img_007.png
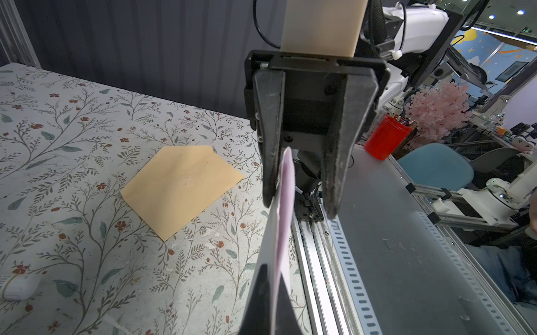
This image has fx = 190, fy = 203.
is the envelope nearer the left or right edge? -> Left
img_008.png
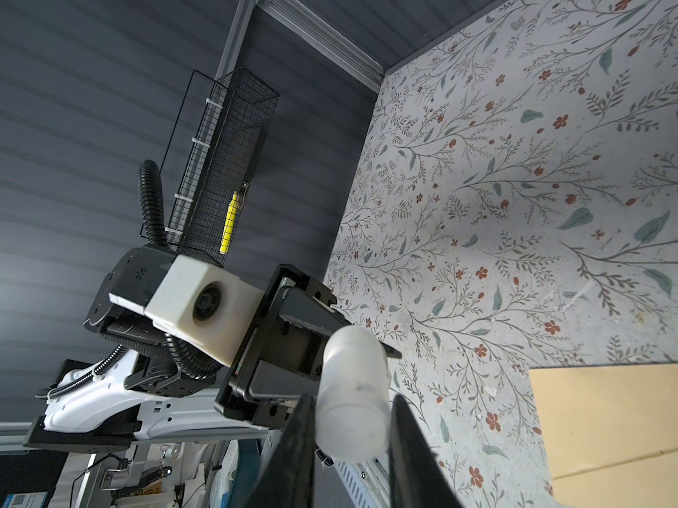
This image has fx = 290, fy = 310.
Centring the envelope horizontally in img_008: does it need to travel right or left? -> Left
